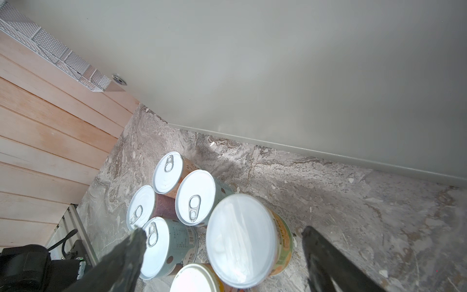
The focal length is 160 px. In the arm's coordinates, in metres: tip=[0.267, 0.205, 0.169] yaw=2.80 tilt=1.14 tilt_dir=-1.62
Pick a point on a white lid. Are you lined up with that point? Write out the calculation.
White lid: at (240, 232)
Spot straight below the gripper: (262, 243)
Error right in the image ≈ -0.020 m
Error up in the image ≈ 0.009 m
Image right, in the arm's axes = (cos(yaw), sin(yaw)) = (cos(2.80), sin(2.80)) = (-0.942, 0.335)
Image up, in the arm's axes = (-sin(yaw), cos(yaw)) = (-0.335, -0.942)
Move = error right * image right + error up * image up = -0.020 * (-0.942, 0.335) + 0.009 * (-0.335, -0.942) = (0.016, -0.015) m
New position = tip + move = (0.267, 0.205) + (0.016, -0.015) = (0.283, 0.190) m
Distance to move = sqrt(0.016^2 + (-0.015)^2) = 0.022 m
Lined up (within 0.02 m)? 0.022 >= 0.02, so no
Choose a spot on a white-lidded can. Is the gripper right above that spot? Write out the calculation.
White-lidded can: at (203, 191)
Spot straight below the gripper: (262, 243)
Error right in the image ≈ -0.087 m
Error up in the image ≈ 0.067 m
Image right, in the arm's axes = (cos(yaw), sin(yaw)) = (cos(2.80), sin(2.80)) = (-0.942, 0.335)
Image up, in the arm's axes = (-sin(yaw), cos(yaw)) = (-0.335, -0.942)
Move = error right * image right + error up * image up = -0.087 * (-0.942, 0.335) + 0.067 * (-0.335, -0.942) = (0.060, -0.092) m
New position = tip + move = (0.267, 0.205) + (0.060, -0.092) = (0.327, 0.113) m
Distance to move = sqrt(0.060^2 + (-0.092)^2) = 0.110 m
Lined up (within 0.02 m)? 0.110 >= 0.02, so no
